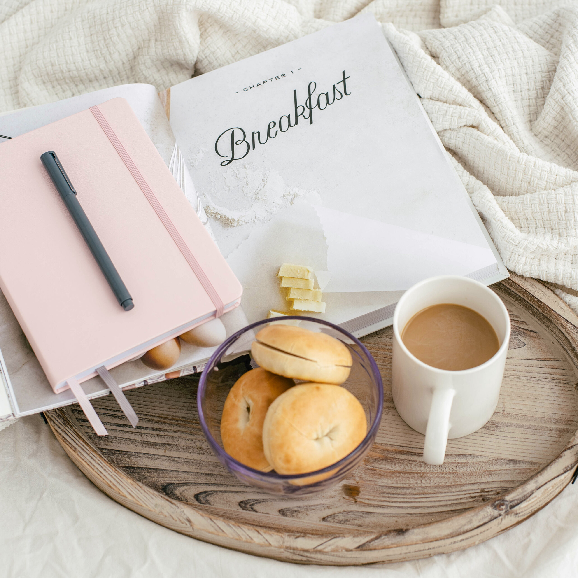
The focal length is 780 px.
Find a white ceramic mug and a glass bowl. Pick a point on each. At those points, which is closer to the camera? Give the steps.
White ceramic mug: at (447, 388), depth ≈ 51.0 cm
Glass bowl: at (233, 371), depth ≈ 57.1 cm
Depths: 51.0 < 57.1
Closer: white ceramic mug
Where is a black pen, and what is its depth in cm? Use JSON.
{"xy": [86, 227], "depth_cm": 57.5}
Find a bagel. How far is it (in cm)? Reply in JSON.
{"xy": [250, 416], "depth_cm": 52.1}
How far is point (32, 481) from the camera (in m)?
0.633
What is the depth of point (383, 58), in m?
0.691
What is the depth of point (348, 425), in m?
0.503
